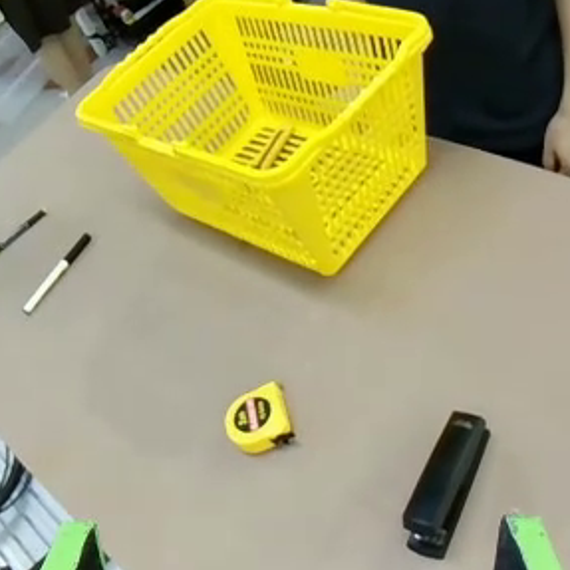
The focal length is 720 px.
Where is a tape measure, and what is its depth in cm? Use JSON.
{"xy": [257, 422], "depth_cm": 66.3}
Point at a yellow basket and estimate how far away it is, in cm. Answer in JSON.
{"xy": [271, 114], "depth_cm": 94.9}
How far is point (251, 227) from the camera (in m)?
0.770
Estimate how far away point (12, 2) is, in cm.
215.9
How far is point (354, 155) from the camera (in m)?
0.673
